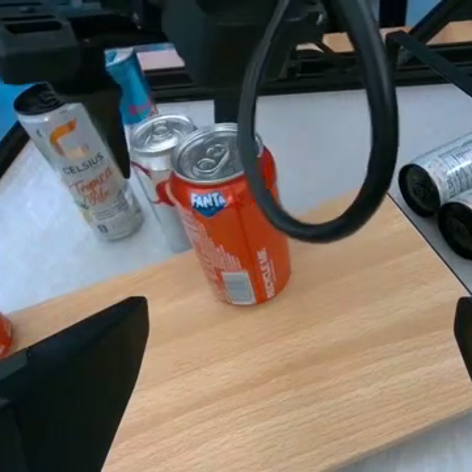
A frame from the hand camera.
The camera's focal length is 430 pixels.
The can seen at (231, 216) lies to the gripper's left.
The along-axis distance from the fingertips to the can seen at (231, 216) works out to 13.8 centimeters.
